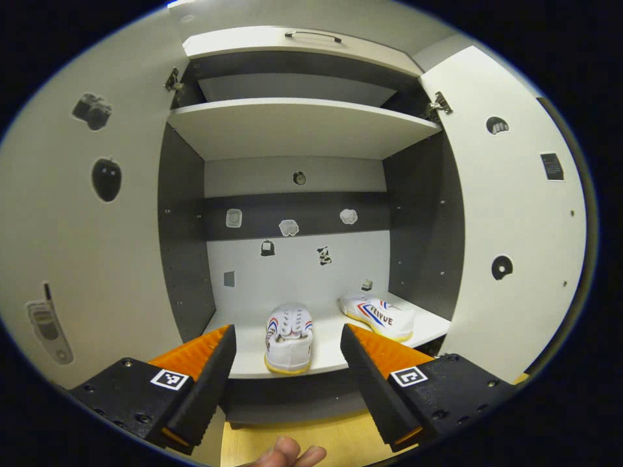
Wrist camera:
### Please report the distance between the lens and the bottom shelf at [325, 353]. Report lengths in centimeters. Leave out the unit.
29.3

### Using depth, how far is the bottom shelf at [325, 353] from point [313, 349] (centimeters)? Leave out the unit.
2.5

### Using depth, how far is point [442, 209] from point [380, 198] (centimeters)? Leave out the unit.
21.7

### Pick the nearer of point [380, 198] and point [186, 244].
point [186, 244]

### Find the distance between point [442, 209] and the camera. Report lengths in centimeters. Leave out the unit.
35.7

